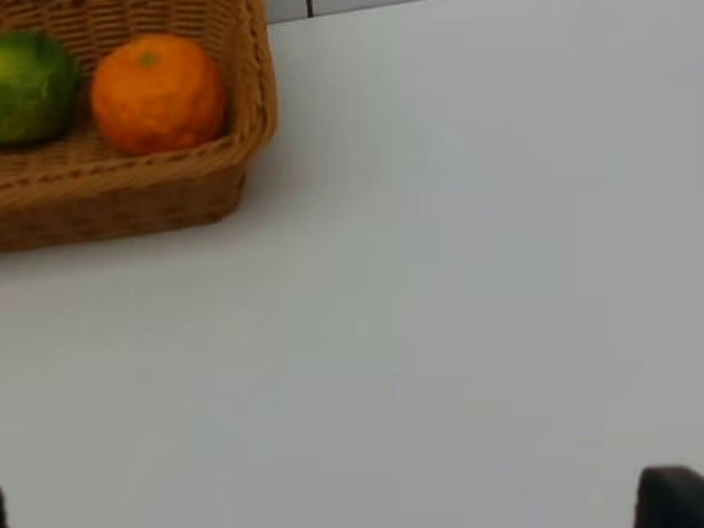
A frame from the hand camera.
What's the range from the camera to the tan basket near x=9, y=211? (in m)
approx. 0.503m

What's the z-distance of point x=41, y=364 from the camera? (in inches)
approx. 19.4in

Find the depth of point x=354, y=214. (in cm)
approx. 55.2cm

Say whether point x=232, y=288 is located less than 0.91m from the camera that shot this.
yes

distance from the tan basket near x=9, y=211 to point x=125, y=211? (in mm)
approx. 60mm

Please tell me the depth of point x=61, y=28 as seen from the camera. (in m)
approx. 0.638m

